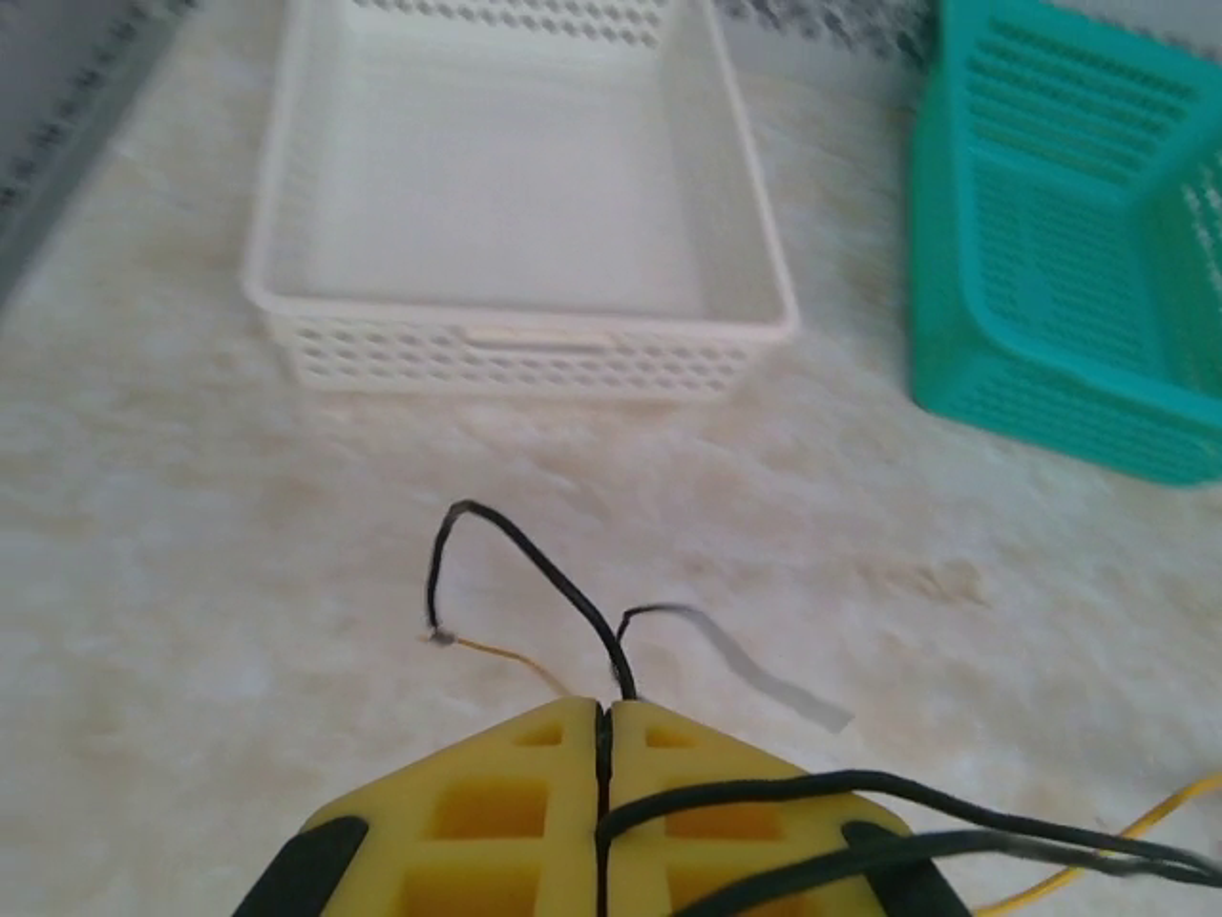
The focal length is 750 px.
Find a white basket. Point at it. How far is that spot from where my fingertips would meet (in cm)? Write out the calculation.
Where the fingertips would meet: at (604, 739), depth: about 9.4 cm
White basket: at (510, 190), depth: about 48.0 cm
Ahead = object depth - fingertip depth = 48.0 - 9.4 = 38.6 cm
Right of the fingertips: about -5.7 cm
Down from the fingertips: about -21.0 cm
Straight-line distance = sqrt(ahead^2 + right^2 + down^2) = sqrt(38.6^2 + (-5.7)^2 + (-21.0)^2) = 44.3 cm
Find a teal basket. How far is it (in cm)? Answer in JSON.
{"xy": [1066, 144], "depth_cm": 59.1}
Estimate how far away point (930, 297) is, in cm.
45.2
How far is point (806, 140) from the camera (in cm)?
57.4
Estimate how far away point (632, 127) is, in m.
0.528
